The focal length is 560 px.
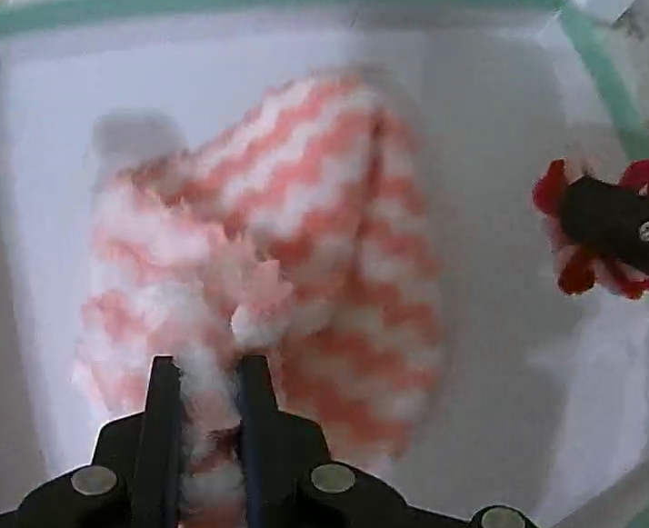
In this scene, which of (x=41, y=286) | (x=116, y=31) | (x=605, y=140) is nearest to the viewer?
(x=41, y=286)

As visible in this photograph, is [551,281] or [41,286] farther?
[551,281]

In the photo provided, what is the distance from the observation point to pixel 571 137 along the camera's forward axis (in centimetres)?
24.9

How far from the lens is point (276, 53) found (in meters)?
0.202

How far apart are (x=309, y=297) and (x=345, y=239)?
20 mm

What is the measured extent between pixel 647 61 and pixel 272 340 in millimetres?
337

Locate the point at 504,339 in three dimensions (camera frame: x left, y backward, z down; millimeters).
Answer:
(-69, -202, 28)

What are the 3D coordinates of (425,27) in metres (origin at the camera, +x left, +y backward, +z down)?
(-0.049, -0.231, -0.103)

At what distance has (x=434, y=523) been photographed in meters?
0.078

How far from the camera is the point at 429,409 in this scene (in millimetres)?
184

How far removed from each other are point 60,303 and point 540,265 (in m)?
0.180

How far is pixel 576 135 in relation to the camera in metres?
0.252

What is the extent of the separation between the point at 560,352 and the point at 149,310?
0.163 metres

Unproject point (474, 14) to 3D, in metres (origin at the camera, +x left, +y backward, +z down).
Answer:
(-0.074, -0.234, -0.112)

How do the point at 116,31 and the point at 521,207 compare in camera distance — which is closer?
the point at 116,31

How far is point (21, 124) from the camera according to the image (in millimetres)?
160

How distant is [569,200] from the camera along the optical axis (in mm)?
154

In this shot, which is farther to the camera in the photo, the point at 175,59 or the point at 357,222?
the point at 175,59

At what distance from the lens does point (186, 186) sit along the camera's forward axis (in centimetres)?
15.6

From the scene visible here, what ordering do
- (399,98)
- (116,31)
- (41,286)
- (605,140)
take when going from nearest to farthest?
(41,286)
(116,31)
(399,98)
(605,140)

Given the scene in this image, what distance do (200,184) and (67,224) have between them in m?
0.044

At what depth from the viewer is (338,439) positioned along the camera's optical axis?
162 mm
